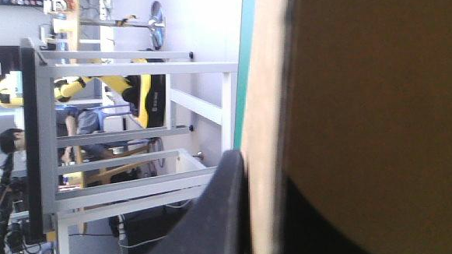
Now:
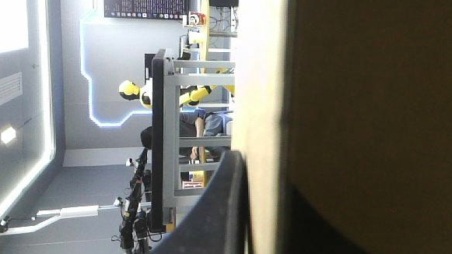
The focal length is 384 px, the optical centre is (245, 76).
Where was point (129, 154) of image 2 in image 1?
out of view
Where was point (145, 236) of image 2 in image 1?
[21, 249]
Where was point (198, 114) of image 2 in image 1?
[69, 112]
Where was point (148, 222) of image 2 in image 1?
[25, 233]
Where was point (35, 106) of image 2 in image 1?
out of view
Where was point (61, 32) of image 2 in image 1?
out of view
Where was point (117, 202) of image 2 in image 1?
out of view
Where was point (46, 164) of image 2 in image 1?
out of view
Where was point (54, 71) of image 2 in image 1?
out of view
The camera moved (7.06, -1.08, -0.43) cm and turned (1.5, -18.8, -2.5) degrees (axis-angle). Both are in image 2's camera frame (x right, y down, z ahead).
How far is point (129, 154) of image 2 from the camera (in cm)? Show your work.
Same point in image 1: out of view, so can't triangulate
Estimated depth: about 524.9 cm
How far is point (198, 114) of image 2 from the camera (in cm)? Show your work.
Same point in image 1: (69, 112)
Lens distortion: small
Corrected for the turn = (69, 112) rotated by (-1.5, 18.8, 2.5) degrees = (204, 114)
Parallax in x = 204 - 198 = 6 px, too small to triangulate
Estimated depth: about 413.1 cm
